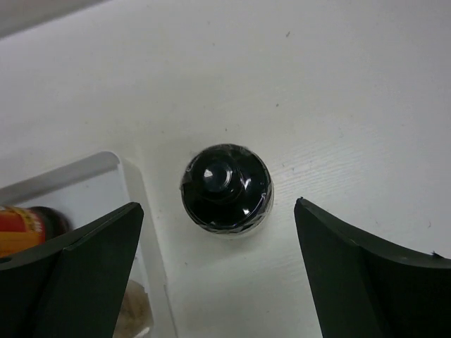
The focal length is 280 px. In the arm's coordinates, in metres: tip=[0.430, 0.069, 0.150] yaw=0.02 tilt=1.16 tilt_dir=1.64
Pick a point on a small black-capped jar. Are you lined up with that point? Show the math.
Small black-capped jar: at (227, 193)
Where the gripper would land if lowered straight down: (217, 207)
Gap right in the picture ≈ 0.007 m
Gap up in the picture ≈ 0.005 m
Picture right, in the arm's axes = (cos(yaw), sin(yaw)) = (cos(0.02), sin(0.02)) = (1.000, 0.020)
Picture up, in the arm's axes = (-sin(yaw), cos(yaw)) = (-0.020, 1.000)
Move = gap right × picture right + gap up × picture up = 0.007 × (1.000, 0.020) + 0.005 × (-0.020, 1.000) = (0.007, 0.005) m
New position = tip + move = (0.430, 0.069) + (0.007, 0.005) = (0.437, 0.074) m
Length of the move = √(0.007² + 0.005²) = 0.009 m
Lined up (within 0.02 m)? 0.009 < 0.02, so yes
